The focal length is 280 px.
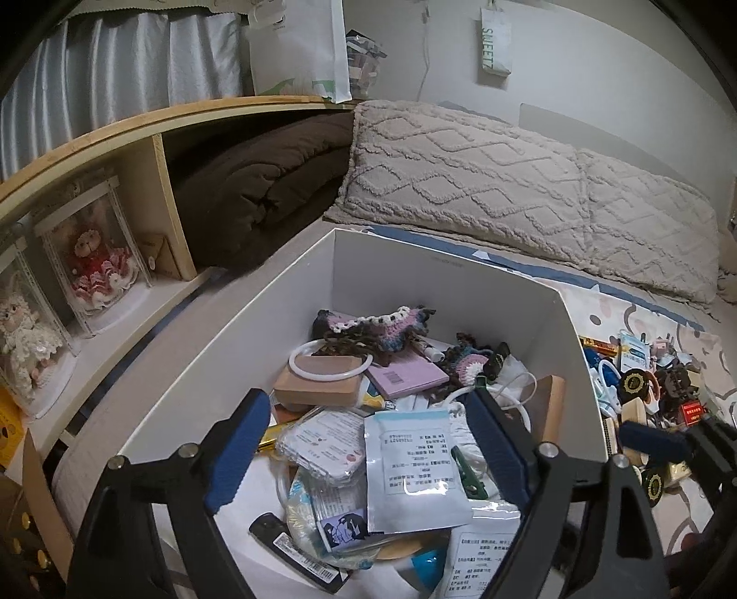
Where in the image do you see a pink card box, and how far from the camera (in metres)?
(406,376), 0.258 metres

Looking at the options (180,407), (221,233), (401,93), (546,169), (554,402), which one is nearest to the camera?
(180,407)

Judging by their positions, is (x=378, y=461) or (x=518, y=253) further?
(x=518, y=253)

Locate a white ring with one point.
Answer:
(330,364)

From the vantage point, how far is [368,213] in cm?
62.4

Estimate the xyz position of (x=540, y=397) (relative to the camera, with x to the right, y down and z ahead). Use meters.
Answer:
(0.154, 0.071, 0.209)

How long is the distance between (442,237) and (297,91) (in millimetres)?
541

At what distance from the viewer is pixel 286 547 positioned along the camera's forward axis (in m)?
0.147

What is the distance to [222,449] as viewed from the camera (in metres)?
0.071

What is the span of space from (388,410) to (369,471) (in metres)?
0.058

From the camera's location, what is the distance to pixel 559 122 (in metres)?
0.726

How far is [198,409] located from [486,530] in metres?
0.204

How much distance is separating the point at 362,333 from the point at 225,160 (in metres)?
0.399

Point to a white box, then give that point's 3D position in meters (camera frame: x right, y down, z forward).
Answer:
(438,300), at (0.081, -0.019, 0.309)

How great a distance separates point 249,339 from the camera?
0.199 m

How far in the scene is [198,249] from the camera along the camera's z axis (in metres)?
0.392

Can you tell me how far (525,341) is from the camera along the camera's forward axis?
0.983 feet

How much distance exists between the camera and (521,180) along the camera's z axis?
55.2cm

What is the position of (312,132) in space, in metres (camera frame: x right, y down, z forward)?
(-0.110, -0.381, 0.487)

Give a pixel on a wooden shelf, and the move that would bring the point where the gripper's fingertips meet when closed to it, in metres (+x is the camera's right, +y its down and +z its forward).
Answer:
(157, 194), offset (-0.304, -0.215, 0.172)
